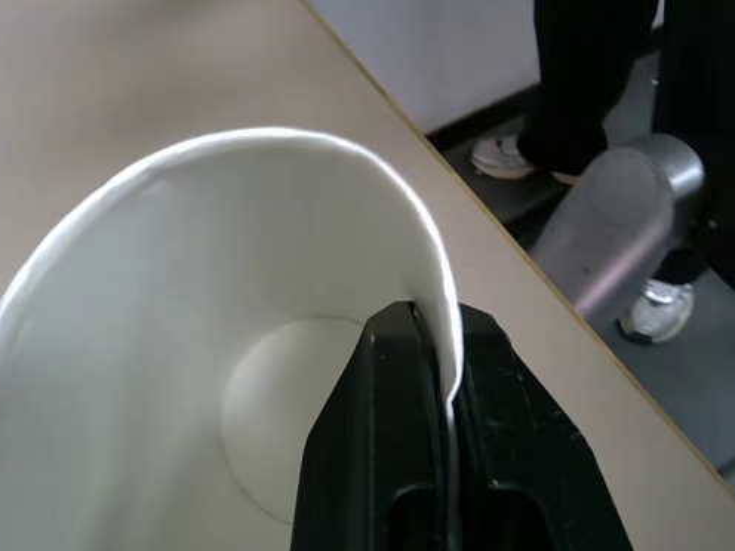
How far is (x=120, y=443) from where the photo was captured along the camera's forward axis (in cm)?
10.1

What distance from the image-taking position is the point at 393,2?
89.0 cm

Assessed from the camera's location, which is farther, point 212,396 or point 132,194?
point 212,396

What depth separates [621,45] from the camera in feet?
2.853

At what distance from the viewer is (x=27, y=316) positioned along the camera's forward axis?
0.078m

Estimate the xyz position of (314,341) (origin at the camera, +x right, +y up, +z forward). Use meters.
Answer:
(-0.012, -0.015, 0.131)

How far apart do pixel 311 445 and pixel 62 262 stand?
0.146 feet

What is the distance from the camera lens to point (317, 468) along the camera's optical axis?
0.204ft

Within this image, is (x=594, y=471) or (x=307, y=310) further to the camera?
(x=307, y=310)

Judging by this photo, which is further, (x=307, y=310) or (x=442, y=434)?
(x=307, y=310)

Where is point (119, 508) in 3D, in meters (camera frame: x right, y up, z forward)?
(-0.041, -0.039, 0.095)

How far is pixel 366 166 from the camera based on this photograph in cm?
7.6

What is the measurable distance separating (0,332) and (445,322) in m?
0.059

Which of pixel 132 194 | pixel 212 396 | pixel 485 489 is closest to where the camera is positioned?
pixel 485 489

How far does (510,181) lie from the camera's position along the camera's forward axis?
3.748 ft

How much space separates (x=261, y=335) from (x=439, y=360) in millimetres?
67

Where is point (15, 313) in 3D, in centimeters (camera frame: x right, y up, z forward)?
(-4.7, -0.5, 7.7)

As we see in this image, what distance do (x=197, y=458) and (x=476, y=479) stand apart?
78 mm

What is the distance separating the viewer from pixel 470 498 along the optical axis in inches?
2.42

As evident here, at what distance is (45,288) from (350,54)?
1.123 ft

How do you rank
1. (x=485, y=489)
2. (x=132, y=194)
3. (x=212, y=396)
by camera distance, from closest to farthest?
(x=485, y=489) < (x=132, y=194) < (x=212, y=396)

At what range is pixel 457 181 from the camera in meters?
0.314
